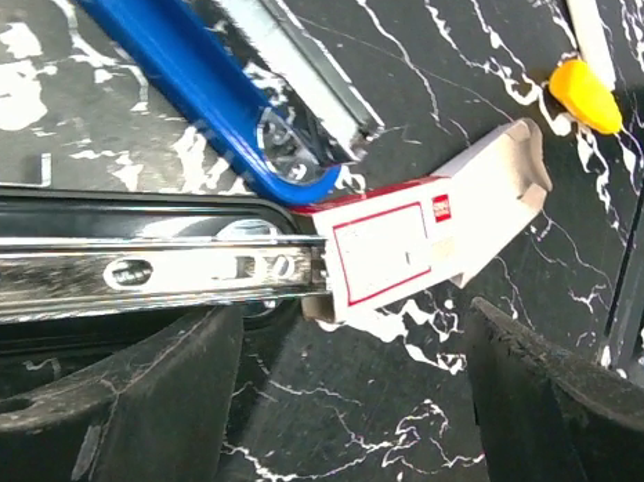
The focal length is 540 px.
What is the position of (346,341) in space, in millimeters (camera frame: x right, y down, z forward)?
(9, 36, 194)

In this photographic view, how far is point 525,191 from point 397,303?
94mm

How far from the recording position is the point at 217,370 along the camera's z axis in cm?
13.2

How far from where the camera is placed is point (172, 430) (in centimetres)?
10.1

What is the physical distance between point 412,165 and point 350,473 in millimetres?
118

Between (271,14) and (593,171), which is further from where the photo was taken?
(593,171)

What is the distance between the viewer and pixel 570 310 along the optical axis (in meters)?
0.29

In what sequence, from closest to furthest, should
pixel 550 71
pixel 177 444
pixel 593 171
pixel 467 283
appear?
pixel 177 444, pixel 467 283, pixel 550 71, pixel 593 171

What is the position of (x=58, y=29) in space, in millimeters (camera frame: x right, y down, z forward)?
(-64, -52, 135)

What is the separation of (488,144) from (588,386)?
0.539 ft

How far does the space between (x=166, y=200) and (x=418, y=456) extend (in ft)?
0.48

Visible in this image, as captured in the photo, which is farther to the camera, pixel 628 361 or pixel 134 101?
pixel 628 361

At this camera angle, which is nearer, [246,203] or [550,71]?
[246,203]

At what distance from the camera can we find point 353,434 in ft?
0.65

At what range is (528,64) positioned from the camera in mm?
262

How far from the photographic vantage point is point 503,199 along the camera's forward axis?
0.800 feet

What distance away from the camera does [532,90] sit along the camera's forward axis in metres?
0.26

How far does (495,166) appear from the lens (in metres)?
0.24

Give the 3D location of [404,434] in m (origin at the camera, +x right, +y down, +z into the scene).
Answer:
(0.033, 0.077, 0.213)

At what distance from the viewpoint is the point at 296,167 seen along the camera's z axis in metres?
0.17

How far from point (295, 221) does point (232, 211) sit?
0.02 meters

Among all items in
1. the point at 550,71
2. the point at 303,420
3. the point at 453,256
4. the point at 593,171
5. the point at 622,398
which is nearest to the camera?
the point at 622,398

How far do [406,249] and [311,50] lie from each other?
7.7cm
